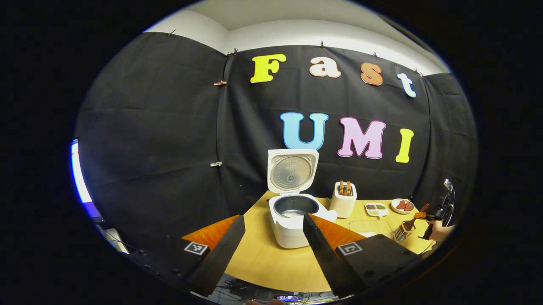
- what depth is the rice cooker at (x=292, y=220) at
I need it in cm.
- About 41.4cm.
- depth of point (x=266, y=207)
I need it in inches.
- About 30.7in.
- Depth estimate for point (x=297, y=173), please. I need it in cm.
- About 64.1cm.
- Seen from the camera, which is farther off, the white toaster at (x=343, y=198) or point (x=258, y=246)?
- The white toaster at (x=343, y=198).
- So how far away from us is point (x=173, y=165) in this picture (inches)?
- About 26.2in.
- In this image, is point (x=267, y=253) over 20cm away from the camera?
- Yes.
